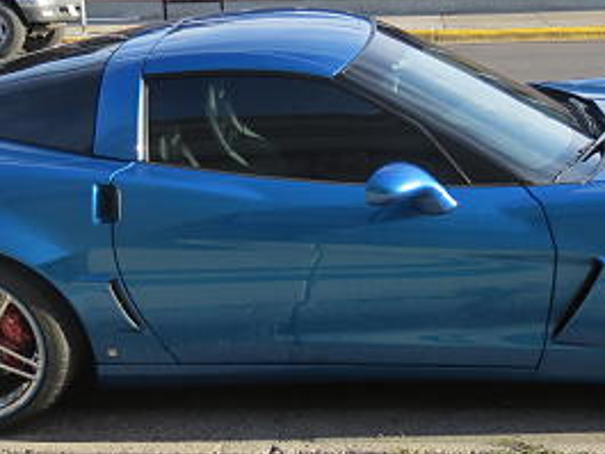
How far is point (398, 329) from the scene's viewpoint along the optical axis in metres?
3.43

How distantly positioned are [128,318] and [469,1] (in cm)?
1813

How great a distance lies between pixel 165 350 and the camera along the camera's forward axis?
3595 mm

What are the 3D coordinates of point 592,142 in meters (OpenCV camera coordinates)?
(1.03, -0.30, 3.78)

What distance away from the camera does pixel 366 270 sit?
133 inches

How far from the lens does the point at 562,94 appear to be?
15.7ft

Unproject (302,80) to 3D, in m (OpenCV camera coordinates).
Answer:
(0.00, -0.49, 3.59)

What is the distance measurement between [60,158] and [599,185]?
5.76 ft

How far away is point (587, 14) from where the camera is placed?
63.8 ft

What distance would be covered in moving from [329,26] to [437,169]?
0.99m

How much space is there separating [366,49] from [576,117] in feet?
2.96

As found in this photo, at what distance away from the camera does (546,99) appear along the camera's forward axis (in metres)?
4.29

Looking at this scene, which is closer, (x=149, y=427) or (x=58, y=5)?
(x=149, y=427)

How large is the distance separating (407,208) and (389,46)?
96 centimetres

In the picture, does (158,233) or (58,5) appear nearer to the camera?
(158,233)

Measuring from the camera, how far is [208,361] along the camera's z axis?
3.59 metres

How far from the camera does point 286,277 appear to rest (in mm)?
3421

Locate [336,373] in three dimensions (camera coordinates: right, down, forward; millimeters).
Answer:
(116, 486, 3570)

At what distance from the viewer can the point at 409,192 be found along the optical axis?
3.27 m

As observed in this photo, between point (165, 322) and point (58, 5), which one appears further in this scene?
point (58, 5)

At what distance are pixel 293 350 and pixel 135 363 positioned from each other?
54cm
